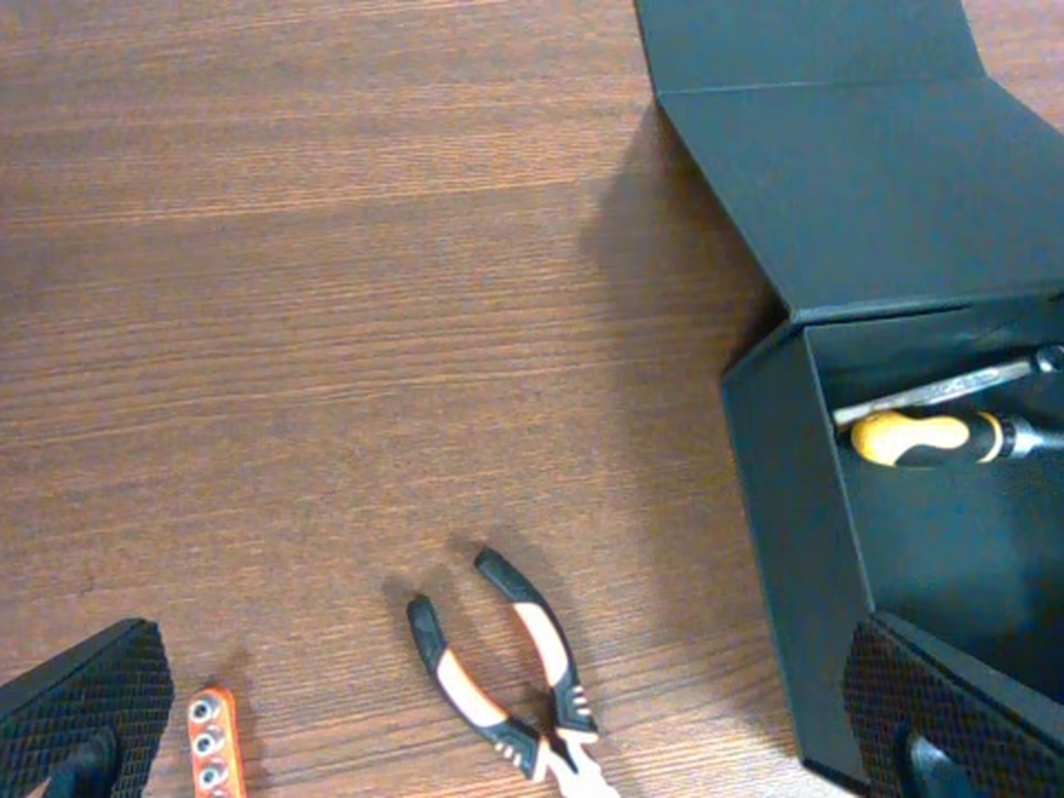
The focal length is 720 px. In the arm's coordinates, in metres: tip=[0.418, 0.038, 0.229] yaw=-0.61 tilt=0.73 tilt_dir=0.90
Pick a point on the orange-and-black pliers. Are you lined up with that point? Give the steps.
Orange-and-black pliers: at (541, 754)
Where the gripper would land, going straight down: (478, 619)
Gap right in the picture ≈ 0.028 m
Gap up in the picture ≈ -0.054 m
Picture right, in the arm's axes = (cos(yaw), sin(yaw)) = (cos(-0.61), sin(-0.61)) = (0.820, -0.573)
Picture up, in the arm's axes = (-sin(yaw), cos(yaw)) = (0.573, 0.820)
Move = gap right × picture right + gap up × picture up = 0.028 × (0.820, -0.573) + (-0.054) × (0.573, 0.820) = (-0.008, -0.060) m
New position = tip + move = (0.418, 0.038) + (-0.008, -0.060) = (0.410, -0.022) m
Length of the move = √((-0.008)² + (-0.060)²) = 0.061 m
Lined up (within 0.02 m)? 0.061 ≥ 0.02, so no
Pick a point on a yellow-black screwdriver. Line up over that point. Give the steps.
Yellow-black screwdriver: at (901, 442)
Where the gripper would land, going straight down: (478, 619)
Gap right in the picture ≈ 0.192 m
Gap up in the picture ≈ 0.081 m
Picture right, in the arm's axes = (cos(yaw), sin(yaw)) = (cos(-0.61), sin(-0.61)) = (0.820, -0.573)
Picture up, in the arm's axes = (-sin(yaw), cos(yaw)) = (0.573, 0.820)
Move = gap right × picture right + gap up × picture up = 0.192 × (0.820, -0.573) + 0.081 × (0.573, 0.820) = (0.204, -0.044) m
New position = tip + move = (0.418, 0.038) + (0.204, -0.044) = (0.622, -0.006) m
Length of the move = √(0.204² + (-0.044)²) = 0.209 m
Lined up to begin with (within 0.02 m)? 0.209 ≥ 0.02, so no
